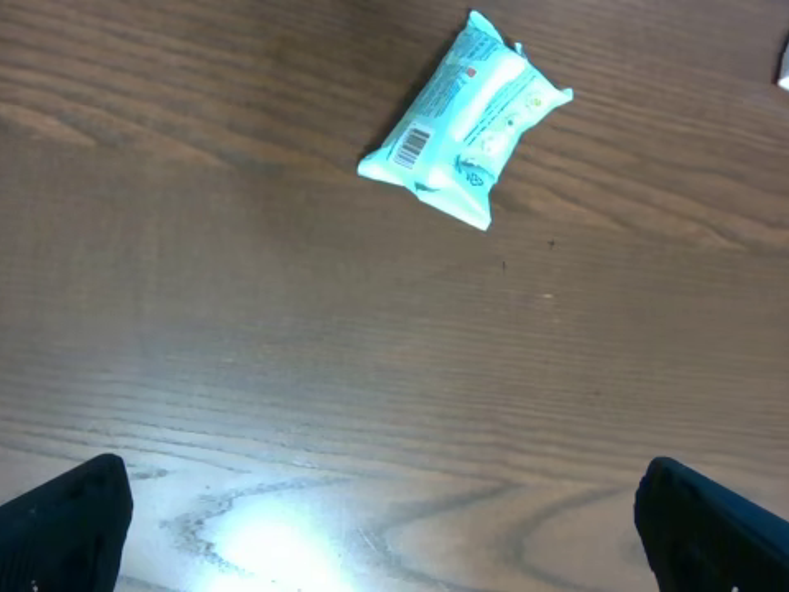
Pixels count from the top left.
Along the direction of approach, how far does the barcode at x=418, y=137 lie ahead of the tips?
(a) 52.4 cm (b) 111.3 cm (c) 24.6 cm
c
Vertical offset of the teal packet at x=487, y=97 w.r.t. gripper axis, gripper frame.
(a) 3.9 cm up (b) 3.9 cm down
a
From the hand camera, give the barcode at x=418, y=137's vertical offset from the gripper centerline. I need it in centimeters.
2.0 cm up
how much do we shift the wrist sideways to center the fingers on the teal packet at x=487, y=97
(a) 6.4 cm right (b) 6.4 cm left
a
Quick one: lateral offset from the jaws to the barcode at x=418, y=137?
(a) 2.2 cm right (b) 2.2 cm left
a
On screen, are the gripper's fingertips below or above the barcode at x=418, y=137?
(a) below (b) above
a
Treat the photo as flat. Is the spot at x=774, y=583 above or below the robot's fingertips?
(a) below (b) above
a
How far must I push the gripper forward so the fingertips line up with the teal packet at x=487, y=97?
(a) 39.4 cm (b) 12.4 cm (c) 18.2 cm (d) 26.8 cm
d
